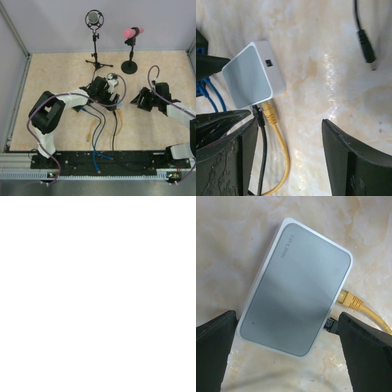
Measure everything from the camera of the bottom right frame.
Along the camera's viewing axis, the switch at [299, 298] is 145 mm out.
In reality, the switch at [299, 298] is 70 mm wide.
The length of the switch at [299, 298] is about 102 mm.
